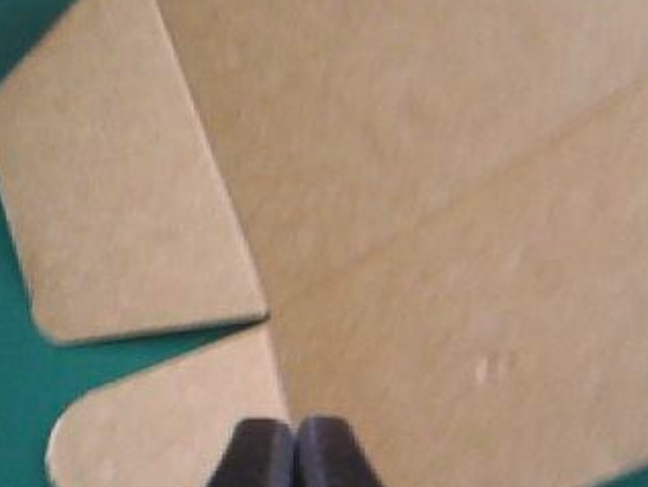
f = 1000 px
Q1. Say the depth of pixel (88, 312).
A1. 16.6 inches

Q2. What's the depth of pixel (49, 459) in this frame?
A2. 15.2 inches

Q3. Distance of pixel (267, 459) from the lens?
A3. 4.1 inches

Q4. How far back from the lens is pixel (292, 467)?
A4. 4.1 inches

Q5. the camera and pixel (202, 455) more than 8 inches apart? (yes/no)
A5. Yes

